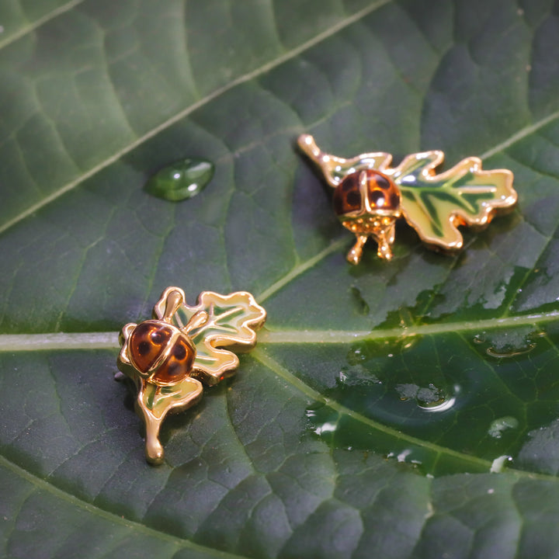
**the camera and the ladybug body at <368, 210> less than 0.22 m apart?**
Yep.

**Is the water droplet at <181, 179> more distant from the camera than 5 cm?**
Yep.

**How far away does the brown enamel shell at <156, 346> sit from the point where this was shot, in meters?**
0.085

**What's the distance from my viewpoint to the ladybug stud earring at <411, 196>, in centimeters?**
9.7

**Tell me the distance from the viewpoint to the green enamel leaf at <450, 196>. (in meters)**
0.097

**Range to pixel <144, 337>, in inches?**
3.4

